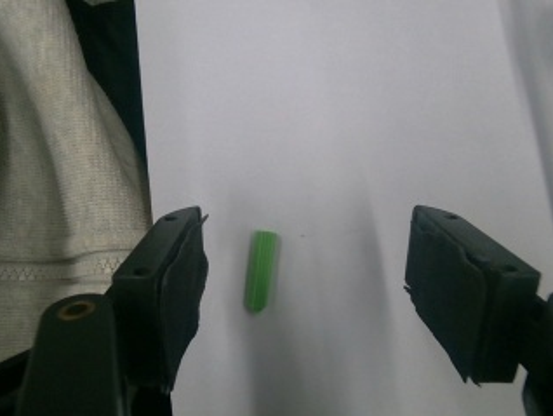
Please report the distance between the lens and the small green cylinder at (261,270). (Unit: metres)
0.120 m
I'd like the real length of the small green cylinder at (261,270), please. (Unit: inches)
1.0 in
